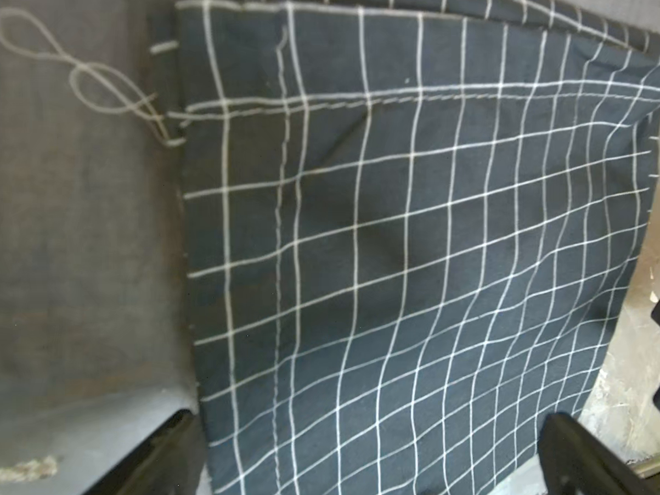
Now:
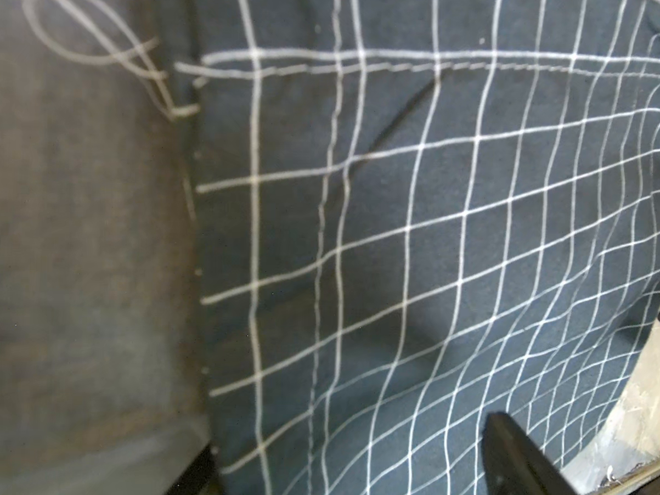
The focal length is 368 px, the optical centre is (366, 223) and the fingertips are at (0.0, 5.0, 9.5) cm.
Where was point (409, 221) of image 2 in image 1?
[356, 221]
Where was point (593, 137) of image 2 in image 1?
[533, 149]
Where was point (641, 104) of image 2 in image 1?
[583, 119]
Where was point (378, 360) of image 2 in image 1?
[337, 333]
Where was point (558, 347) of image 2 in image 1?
[517, 335]
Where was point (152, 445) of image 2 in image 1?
[155, 391]
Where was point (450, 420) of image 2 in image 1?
[415, 395]
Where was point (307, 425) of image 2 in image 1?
[272, 377]
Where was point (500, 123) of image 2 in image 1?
[433, 142]
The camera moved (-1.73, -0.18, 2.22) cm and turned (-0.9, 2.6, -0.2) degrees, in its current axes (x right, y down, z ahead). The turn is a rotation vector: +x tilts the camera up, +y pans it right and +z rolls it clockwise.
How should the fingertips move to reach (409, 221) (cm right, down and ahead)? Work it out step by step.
Same point in image 1: (356, 221)
Lens distortion: small
With the camera's turn undone = (356, 221) rotated by (0.9, -2.6, 0.2) degrees = (339, 215)
Shift in x = 339 - 409 = -70 px
Pixels from centre = 339 - 366 = -27 px
Depth = (focal length · move right - pixels from centre · move ahead) / shift = (368 · (-1.73) - (-27) · 2.22) / (-70) = (-636.64 - (-59.94)) / (-70) = -576.7 / (-70) = 8.2 cm
Right of the camera = (x - centre x) · depth / focal length = (409 - 366) · 8.2 / 368 = 1.0 cm
Down from the camera = (y - centre y) · depth / focal length = (221 - 223) · 8.2 / 368 = 0.0 cm
From the fingertips = (right, down, depth) - fingertips = (1.0, 0.0, 8.2) - (0.0, 5.0, 9.5) = (1.0, -5.0, -1.3) cm
Would the fingertips close on that exact spot? no
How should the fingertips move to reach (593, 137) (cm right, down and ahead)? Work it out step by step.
Same point in image 1: (533, 149)
Lens distortion: small
With the camera's turn undone = (533, 149) rotated by (0.9, -2.6, 0.2) degrees = (514, 145)
Shift in x = 514 - 593 = -79 px
Pixels from centre = 514 - 366 = 148 px
Depth = (focal length · move right - pixels from centre · move ahead) / shift = (368 · (-1.73) - 148 · 2.22) / (-79) = (-636.64 - 328.56) / (-79) = -965.2 / (-79) = 12.2 cm
Right of the camera ≈ 7.6 cm
Down from the camera ≈ -2.7 cm
From the fingertips = (right, down, depth) - fingertips = (7.6, -2.7, 12.2) - (0.0, 5.0, 9.5) = (7.6, -7.7, 2.7) cm
Would the fingertips close on that exact spot? no
